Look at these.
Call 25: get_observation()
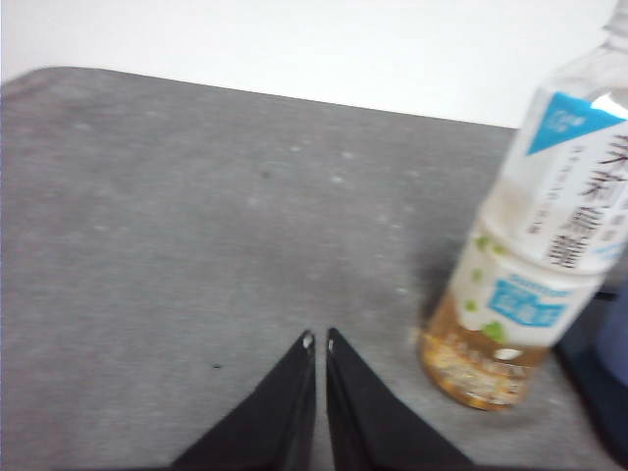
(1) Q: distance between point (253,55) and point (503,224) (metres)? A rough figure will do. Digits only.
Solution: 0.55
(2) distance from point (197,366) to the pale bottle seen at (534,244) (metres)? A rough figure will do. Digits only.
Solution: 0.19
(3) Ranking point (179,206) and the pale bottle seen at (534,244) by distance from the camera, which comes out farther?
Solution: point (179,206)
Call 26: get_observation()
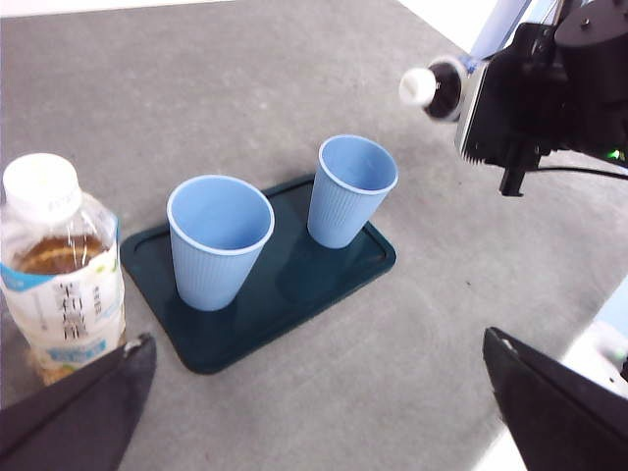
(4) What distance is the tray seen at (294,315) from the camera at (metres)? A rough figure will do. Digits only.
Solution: 0.44
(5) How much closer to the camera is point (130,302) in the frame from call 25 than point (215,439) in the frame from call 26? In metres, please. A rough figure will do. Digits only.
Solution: 0.07
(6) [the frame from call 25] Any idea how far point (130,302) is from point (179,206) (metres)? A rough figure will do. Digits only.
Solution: 0.12
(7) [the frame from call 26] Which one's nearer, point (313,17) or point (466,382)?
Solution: point (466,382)
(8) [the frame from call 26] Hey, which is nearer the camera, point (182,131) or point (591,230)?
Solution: point (182,131)
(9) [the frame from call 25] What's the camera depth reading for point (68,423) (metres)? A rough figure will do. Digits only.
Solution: 0.22
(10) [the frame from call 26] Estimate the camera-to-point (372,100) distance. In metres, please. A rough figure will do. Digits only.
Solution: 0.74
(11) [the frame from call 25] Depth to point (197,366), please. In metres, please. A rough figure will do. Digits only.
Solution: 0.26
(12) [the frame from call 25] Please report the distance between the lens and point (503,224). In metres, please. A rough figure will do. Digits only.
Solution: 0.21
